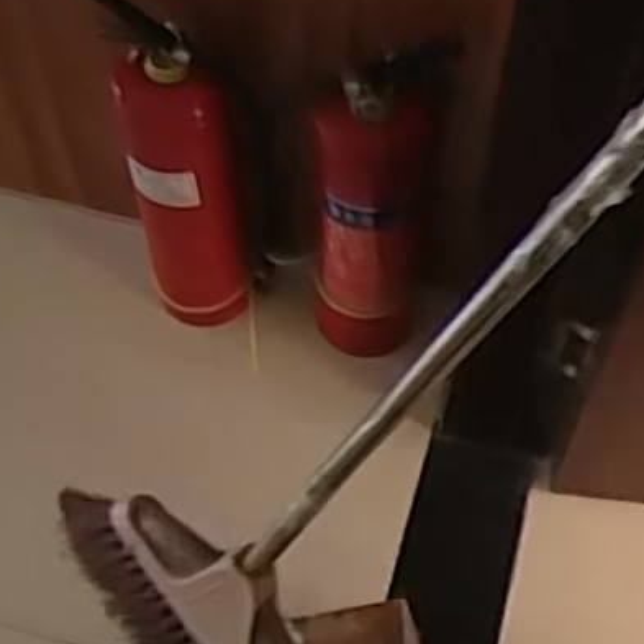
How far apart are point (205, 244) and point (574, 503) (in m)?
0.544

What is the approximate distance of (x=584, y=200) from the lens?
50.6 centimetres

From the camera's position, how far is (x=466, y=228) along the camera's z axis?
124.7cm

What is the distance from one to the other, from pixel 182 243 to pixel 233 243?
0.060m

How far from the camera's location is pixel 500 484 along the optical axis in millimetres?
1298

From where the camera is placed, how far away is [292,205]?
1.269 m

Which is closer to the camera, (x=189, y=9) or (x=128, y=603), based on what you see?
(x=128, y=603)

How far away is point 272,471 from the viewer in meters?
1.523

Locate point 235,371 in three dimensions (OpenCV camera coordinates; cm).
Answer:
(-11.8, 6.7, 148.2)

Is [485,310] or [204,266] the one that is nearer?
[485,310]

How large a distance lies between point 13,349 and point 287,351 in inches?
14.16

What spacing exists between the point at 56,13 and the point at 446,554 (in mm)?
861

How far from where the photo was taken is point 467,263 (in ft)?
4.226

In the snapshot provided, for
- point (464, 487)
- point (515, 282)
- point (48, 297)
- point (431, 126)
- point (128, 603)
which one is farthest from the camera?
point (48, 297)

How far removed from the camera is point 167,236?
1.296 metres

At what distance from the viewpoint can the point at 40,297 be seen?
1440mm

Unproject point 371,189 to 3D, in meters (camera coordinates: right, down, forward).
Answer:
(0.055, -0.145, 1.195)

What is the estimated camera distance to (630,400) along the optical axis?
43.82 inches

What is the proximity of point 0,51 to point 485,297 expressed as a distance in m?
1.132

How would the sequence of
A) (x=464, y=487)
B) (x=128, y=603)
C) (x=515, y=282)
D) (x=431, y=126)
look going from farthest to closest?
(x=464, y=487), (x=431, y=126), (x=128, y=603), (x=515, y=282)

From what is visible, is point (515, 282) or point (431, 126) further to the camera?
point (431, 126)

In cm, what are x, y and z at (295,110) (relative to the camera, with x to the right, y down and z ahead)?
(-2.7, -22.2, 115.4)

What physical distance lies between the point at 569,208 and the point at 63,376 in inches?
42.35
